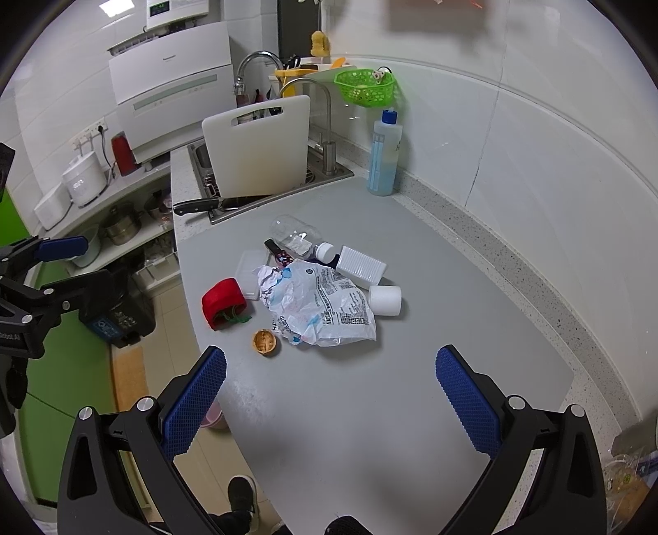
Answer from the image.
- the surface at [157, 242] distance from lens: 138cm
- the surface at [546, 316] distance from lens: 35cm
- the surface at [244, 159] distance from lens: 51cm
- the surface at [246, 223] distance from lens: 52cm
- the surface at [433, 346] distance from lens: 34cm
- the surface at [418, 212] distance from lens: 55cm
